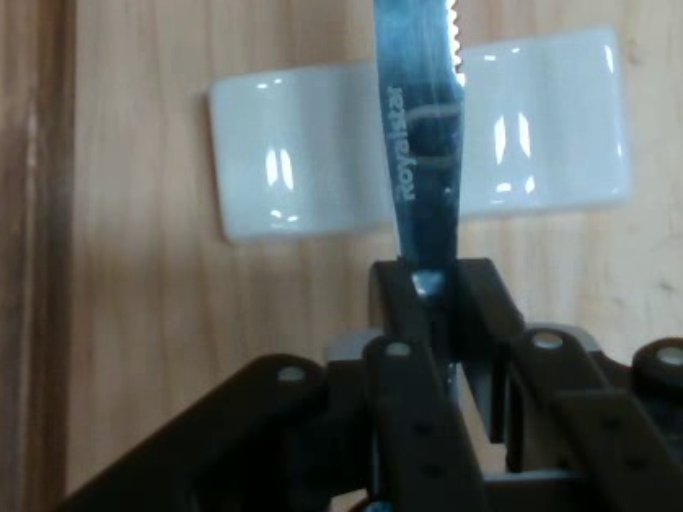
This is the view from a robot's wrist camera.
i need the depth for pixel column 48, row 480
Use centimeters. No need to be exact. 16
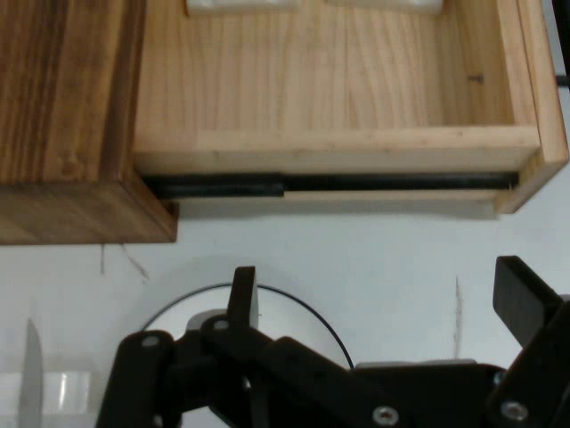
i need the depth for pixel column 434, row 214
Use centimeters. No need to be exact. 47
